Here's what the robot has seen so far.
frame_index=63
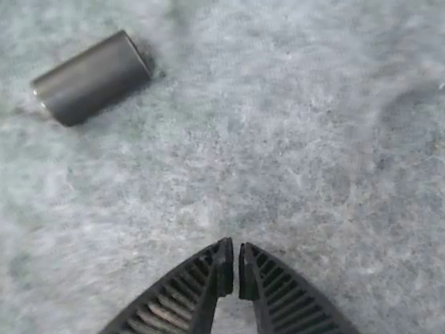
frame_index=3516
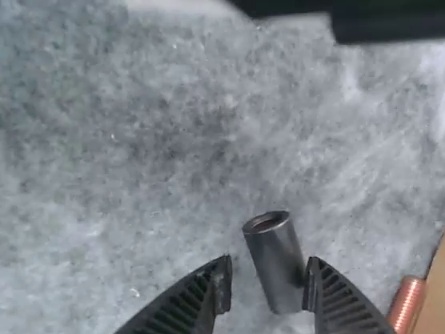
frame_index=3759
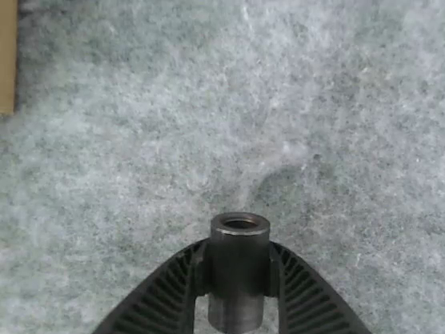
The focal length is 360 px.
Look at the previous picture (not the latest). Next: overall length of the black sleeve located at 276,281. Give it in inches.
1.4
